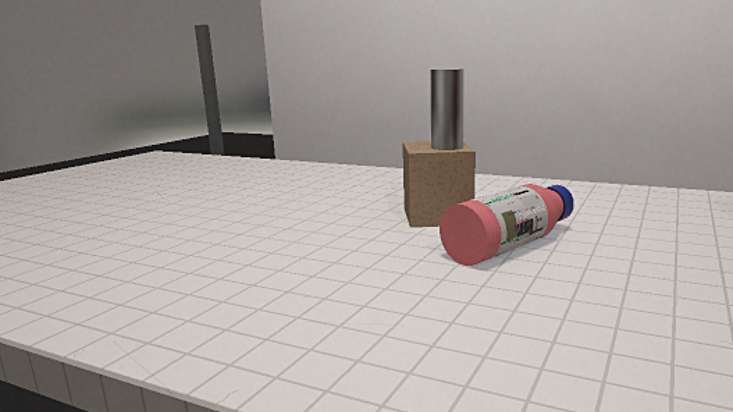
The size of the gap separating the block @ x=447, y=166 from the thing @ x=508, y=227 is 0.034 metres.
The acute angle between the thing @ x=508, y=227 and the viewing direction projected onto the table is 51 degrees.
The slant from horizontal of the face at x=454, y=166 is 90 degrees.
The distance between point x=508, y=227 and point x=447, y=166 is 0.104 metres.
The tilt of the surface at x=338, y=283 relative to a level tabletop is 0 degrees.
